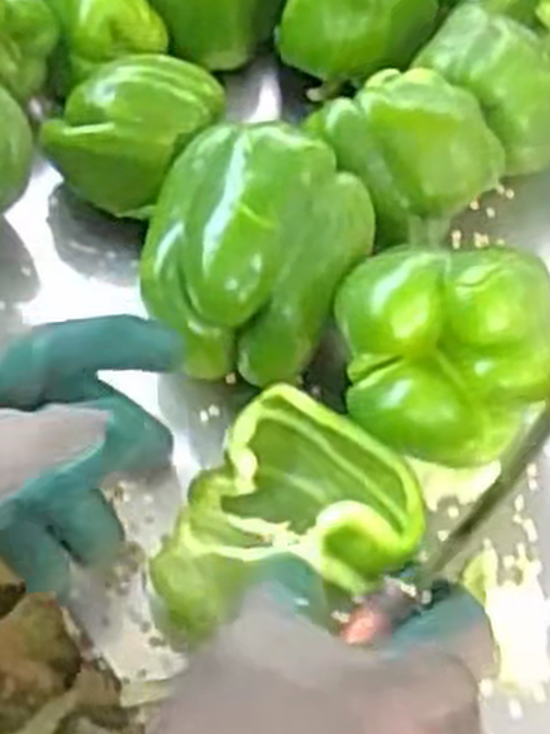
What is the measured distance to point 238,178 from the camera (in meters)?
0.470

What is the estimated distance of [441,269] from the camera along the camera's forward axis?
1.433 feet

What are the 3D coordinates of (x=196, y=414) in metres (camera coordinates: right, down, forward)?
(-0.035, 0.020, 0.511)

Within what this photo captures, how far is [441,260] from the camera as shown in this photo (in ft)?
1.444

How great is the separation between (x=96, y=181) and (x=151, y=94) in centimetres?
5.0

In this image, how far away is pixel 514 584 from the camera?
1.565 feet

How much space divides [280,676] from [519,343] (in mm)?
156

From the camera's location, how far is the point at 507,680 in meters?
0.458

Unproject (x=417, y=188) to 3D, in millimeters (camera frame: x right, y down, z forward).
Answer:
(66, -83, 518)

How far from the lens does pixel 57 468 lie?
0.385 m

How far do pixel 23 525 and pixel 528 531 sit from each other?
0.210m

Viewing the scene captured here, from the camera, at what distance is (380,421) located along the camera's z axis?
0.446 metres

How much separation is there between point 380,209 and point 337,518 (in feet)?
0.504

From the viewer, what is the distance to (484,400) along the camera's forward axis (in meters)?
0.440

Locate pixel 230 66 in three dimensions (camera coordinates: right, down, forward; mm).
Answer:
(-25, -168, 613)

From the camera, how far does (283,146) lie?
0.484m

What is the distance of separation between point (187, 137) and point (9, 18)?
0.120 m
